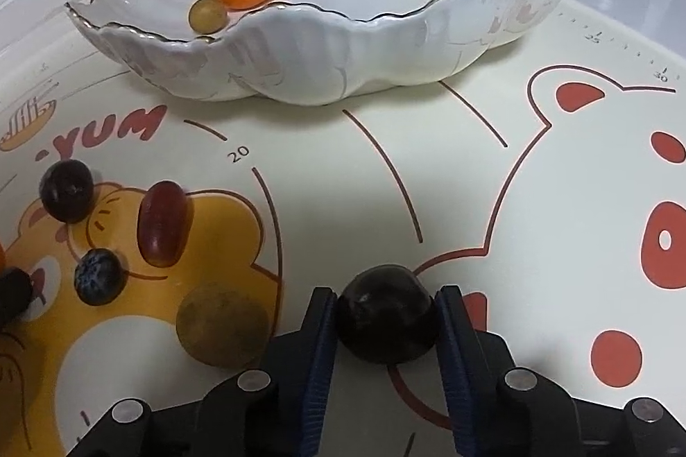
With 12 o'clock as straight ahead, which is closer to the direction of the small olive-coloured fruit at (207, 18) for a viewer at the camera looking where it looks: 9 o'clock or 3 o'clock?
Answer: 9 o'clock
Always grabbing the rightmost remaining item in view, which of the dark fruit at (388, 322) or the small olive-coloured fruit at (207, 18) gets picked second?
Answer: The small olive-coloured fruit
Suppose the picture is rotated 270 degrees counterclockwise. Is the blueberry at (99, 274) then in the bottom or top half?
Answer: Top
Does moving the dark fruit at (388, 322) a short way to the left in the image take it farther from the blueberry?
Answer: No
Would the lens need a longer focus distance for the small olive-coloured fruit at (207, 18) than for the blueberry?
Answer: Yes
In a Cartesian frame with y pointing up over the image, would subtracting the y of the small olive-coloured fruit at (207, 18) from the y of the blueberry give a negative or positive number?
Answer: Negative
